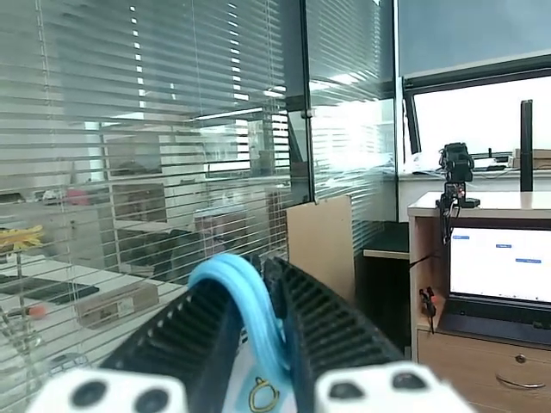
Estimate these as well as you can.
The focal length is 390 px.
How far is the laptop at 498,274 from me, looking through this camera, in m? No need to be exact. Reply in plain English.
Maybe 1.34 metres.

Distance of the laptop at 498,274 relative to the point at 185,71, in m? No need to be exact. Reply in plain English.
Around 1.20 metres, point to point.

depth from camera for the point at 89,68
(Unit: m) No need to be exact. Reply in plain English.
0.75 metres or so.

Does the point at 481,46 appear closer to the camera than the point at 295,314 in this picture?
no

